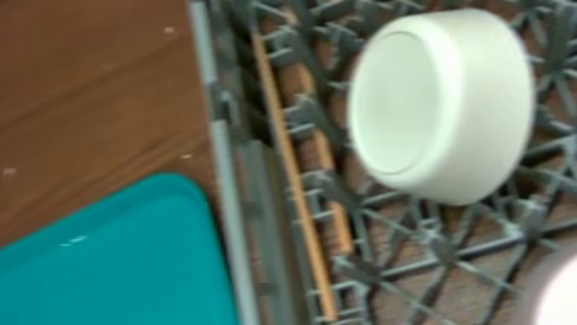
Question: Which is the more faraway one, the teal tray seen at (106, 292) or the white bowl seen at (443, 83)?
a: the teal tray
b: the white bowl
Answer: a

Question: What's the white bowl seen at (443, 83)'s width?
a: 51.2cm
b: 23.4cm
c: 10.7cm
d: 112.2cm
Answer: c

